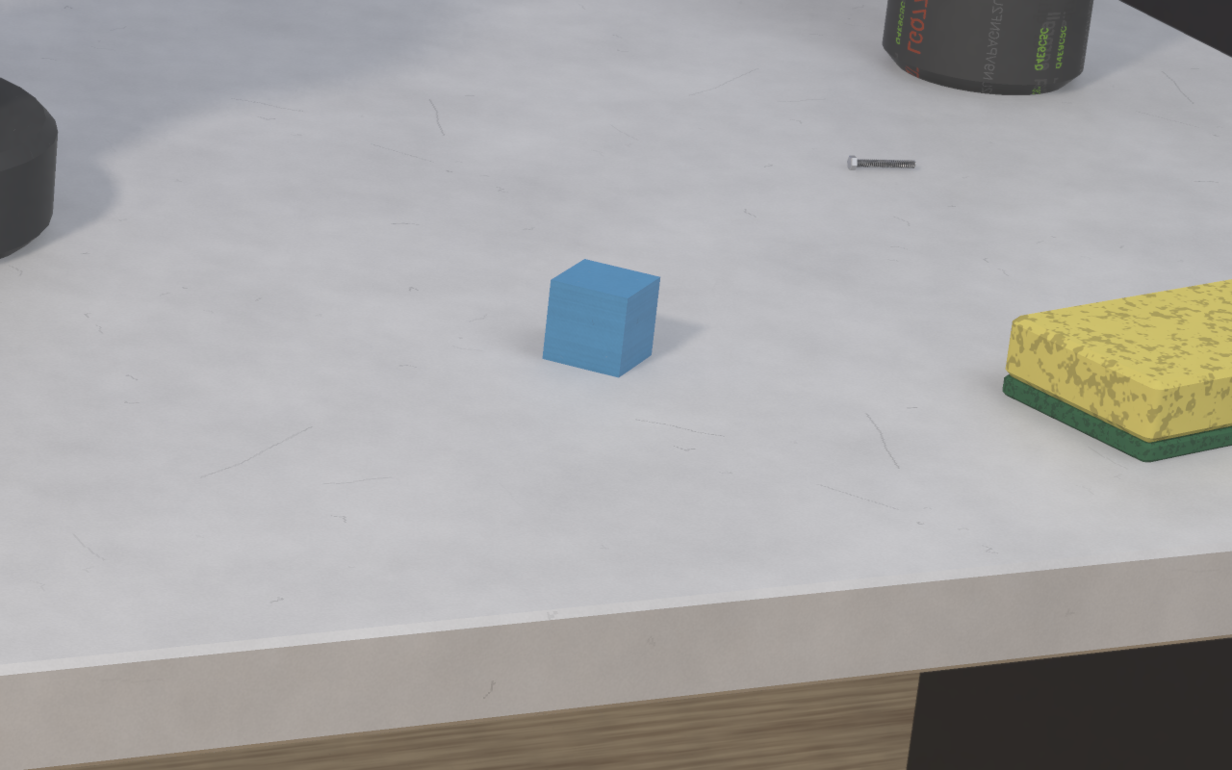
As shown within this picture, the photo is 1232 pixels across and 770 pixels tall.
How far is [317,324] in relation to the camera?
127.2 cm

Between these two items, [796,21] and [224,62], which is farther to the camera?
[796,21]

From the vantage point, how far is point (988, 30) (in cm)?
158.0

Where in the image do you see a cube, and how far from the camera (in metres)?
(601, 318), 1.253 metres

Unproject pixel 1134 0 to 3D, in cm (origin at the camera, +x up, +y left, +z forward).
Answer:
(20.8, -28.0, 228.1)

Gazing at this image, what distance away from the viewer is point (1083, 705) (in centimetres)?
237.1

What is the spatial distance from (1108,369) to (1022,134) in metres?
0.320

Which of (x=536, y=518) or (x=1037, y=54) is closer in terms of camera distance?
(x=536, y=518)

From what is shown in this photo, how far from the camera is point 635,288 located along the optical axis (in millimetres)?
1257

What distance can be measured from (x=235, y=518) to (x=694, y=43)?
539 millimetres

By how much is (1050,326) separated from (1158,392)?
1.97 inches

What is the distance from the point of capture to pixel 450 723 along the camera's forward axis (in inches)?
42.65

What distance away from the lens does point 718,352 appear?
128.6cm

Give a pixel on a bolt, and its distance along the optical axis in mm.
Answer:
(872, 163), 1483 mm

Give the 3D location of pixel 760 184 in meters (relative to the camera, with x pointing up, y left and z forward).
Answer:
(0.069, -0.050, 1.455)

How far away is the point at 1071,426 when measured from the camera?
1256 mm

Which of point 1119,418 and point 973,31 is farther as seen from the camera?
point 973,31

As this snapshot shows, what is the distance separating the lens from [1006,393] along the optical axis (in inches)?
50.23

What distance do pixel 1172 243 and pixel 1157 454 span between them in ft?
0.721
